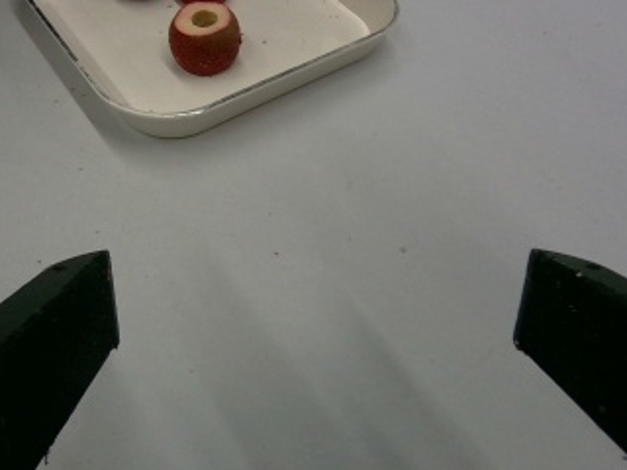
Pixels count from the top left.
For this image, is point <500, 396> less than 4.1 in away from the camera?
No
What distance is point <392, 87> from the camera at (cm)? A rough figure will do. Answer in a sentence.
Seen from the camera, point <392, 87> lies at a depth of 21 cm.
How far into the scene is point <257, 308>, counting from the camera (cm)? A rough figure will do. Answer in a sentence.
The distance between the lens and point <257, 308> is 14 cm.
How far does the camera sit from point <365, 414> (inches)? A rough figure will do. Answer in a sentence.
Seen from the camera, point <365, 414> lies at a depth of 5 in.
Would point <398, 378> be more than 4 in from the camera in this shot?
Yes
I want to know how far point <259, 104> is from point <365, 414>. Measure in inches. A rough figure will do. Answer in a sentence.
The vector from point <259, 104> to point <365, 414> has a length of 5 in.
